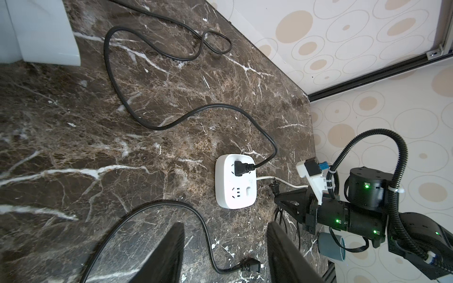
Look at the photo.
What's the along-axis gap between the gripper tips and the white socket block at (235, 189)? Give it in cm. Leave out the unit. 16.7
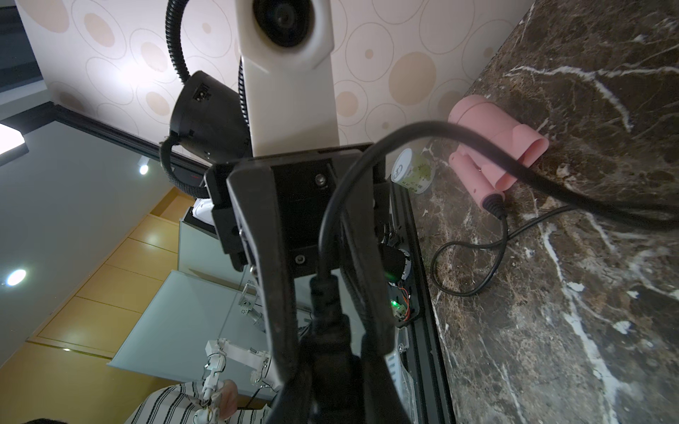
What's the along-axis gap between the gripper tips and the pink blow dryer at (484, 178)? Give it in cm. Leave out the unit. 24.6
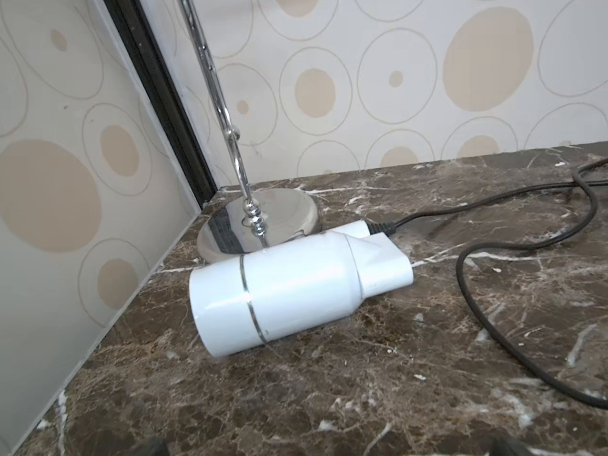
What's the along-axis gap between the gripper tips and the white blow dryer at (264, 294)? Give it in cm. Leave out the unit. 12.8
